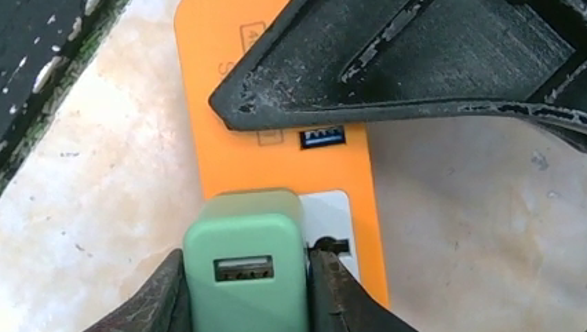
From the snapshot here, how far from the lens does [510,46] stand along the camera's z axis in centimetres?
14.4

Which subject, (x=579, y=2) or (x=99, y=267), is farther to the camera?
(x=99, y=267)

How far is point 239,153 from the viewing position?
0.533ft

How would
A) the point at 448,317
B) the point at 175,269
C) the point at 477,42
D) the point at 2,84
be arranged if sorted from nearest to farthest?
1. the point at 175,269
2. the point at 477,42
3. the point at 2,84
4. the point at 448,317

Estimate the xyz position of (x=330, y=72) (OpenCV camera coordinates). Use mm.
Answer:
(9, -23, 150)

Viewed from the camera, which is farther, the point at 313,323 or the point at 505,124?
the point at 505,124

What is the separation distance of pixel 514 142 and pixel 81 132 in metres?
0.16

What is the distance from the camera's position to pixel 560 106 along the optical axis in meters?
0.14

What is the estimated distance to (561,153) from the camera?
0.24 metres

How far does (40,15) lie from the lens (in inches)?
7.76

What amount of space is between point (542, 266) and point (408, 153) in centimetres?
7.2

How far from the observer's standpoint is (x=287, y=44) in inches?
5.92

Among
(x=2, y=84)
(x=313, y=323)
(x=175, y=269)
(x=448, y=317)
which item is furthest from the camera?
(x=448, y=317)

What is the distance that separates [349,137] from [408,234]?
77mm

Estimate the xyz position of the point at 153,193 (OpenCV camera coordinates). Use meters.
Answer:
(-0.048, 0.010, 0.205)

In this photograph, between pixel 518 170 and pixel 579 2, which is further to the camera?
pixel 518 170

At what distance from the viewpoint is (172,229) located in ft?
0.67

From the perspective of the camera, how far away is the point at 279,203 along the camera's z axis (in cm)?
14.1

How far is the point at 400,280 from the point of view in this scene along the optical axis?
224 millimetres

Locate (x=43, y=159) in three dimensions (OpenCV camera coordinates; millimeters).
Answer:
(-84, -2, 197)

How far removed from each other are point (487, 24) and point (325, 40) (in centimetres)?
3.9

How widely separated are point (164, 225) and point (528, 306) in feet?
0.48
